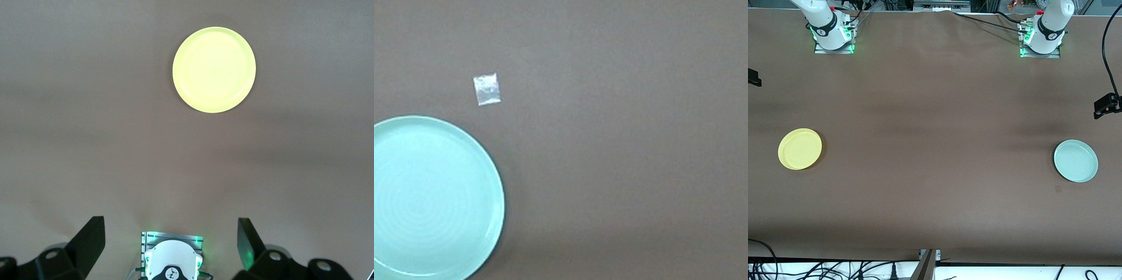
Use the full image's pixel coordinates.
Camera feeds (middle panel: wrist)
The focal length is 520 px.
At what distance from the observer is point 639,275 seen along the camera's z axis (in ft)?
1.816

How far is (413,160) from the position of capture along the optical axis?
21.02 inches

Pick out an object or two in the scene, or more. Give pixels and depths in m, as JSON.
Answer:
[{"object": "small pale scrap", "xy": [488, 90], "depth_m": 0.544}]

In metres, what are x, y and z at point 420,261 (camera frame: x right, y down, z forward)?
(-0.150, 0.130, 0.534)

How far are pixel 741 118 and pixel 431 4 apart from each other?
1.119 ft

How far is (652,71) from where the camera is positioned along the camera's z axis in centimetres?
55.7

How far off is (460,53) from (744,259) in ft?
1.216

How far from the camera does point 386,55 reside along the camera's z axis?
0.537m

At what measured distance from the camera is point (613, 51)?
1.818 feet

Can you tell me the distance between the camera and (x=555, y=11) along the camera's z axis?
0.550 metres

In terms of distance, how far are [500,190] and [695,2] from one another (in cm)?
27.5

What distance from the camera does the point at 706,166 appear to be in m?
0.560

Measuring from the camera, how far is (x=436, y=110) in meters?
0.541

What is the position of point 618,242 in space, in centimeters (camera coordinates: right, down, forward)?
(6.1, 11.0, 55.2)

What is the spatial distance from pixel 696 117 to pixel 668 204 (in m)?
0.095
